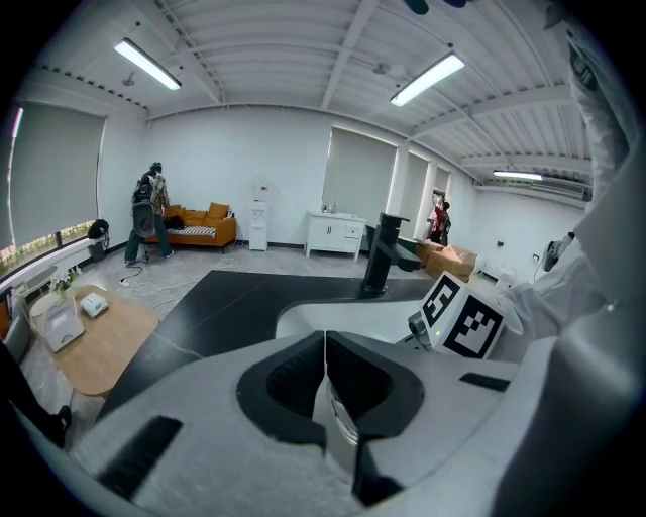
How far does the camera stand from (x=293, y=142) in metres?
2.302

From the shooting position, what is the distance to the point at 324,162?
252.5 centimetres

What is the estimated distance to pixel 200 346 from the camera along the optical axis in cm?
14.0

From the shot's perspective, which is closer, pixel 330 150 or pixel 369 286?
pixel 369 286

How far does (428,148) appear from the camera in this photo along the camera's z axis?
8.468 feet

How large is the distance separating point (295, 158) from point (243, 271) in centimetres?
210.2

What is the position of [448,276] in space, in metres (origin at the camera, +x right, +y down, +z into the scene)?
(0.144, 0.022, 0.142)

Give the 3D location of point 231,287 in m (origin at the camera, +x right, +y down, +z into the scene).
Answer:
(-0.178, 0.061, 0.274)

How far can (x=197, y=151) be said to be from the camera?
6.490 ft

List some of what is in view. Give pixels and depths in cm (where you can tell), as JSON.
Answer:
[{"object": "white cabinet", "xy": [338, 233], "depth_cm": 255.5}, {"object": "standing person", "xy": [160, 190]}, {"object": "orange sofa", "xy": [197, 224], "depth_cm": 220.6}]

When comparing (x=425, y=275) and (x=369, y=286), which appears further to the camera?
(x=425, y=275)

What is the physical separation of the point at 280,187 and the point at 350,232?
4.929 ft

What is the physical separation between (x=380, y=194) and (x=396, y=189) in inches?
14.73

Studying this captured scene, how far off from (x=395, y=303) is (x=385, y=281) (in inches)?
2.20

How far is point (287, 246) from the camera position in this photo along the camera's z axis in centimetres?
292.5

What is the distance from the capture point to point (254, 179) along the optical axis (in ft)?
7.254

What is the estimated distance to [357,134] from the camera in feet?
8.048

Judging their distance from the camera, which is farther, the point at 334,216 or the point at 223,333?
the point at 334,216
